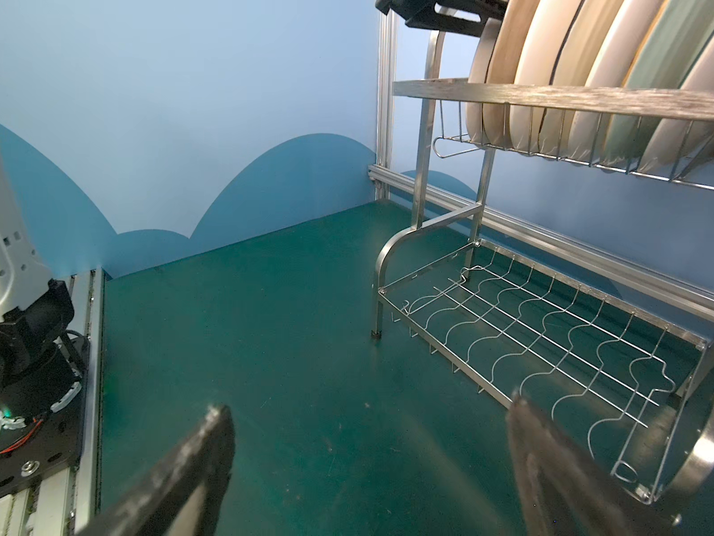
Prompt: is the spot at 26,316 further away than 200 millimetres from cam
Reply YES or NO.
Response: YES

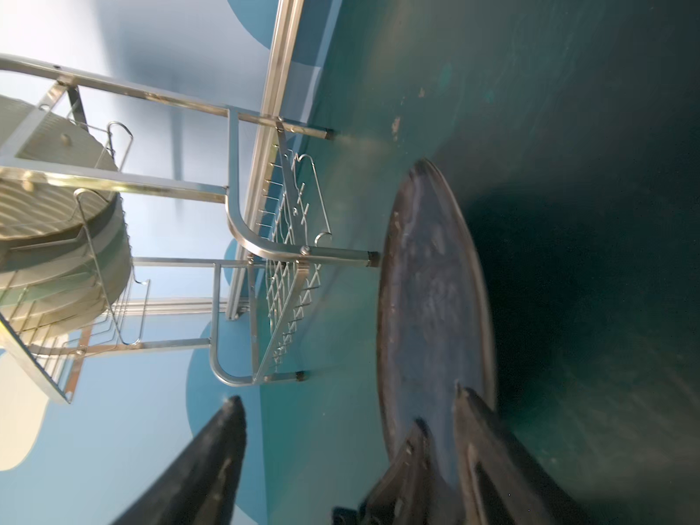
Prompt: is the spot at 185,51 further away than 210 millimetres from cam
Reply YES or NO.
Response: YES

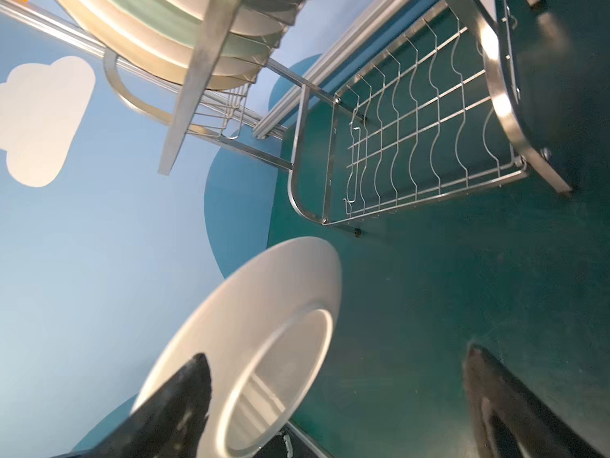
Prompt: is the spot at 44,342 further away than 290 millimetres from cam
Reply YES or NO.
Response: YES

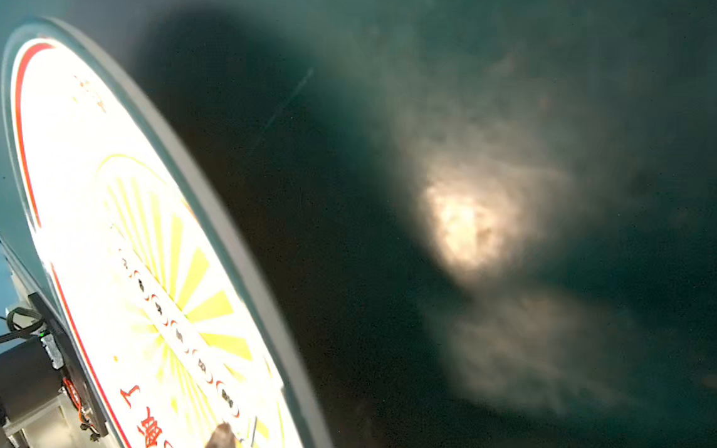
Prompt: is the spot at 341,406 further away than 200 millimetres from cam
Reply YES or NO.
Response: NO

